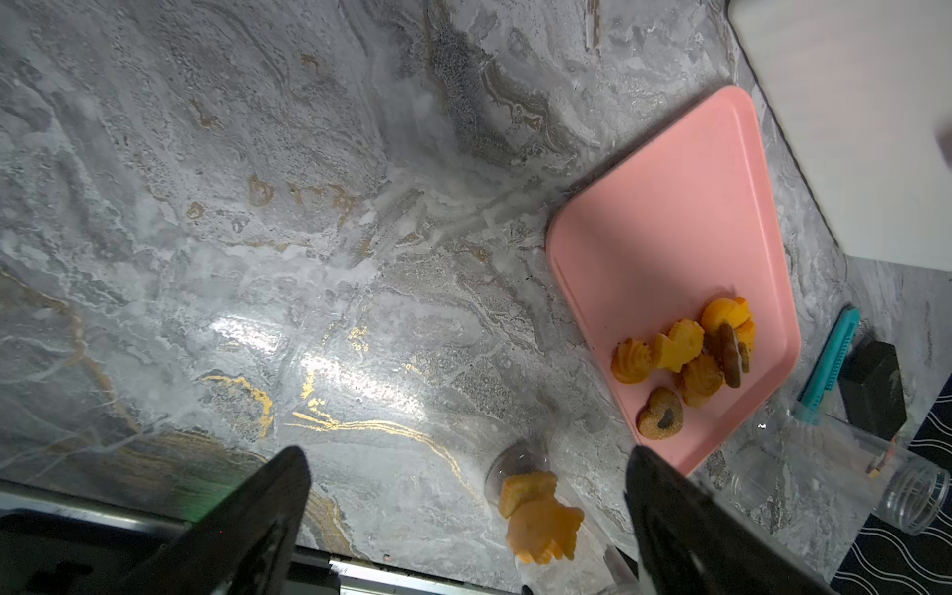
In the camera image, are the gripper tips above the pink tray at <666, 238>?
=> No.
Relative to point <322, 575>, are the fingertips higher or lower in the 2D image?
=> In the 2D image, the fingertips appear higher than point <322, 575>.
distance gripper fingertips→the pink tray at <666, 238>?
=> It's 26.9 cm.
